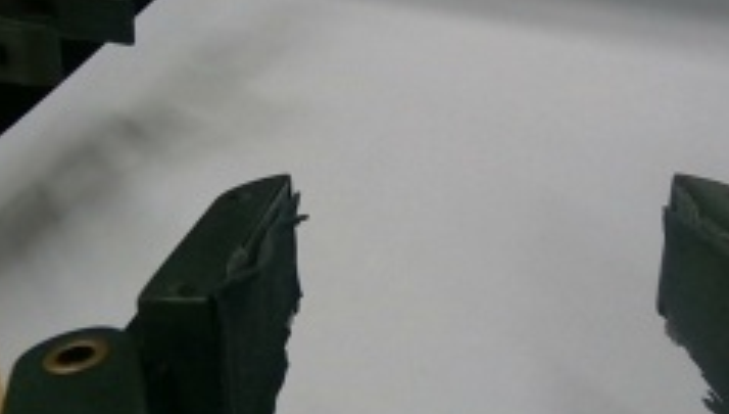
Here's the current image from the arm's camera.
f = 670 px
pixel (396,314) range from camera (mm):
217
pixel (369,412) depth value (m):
0.20
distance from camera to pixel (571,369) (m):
0.17
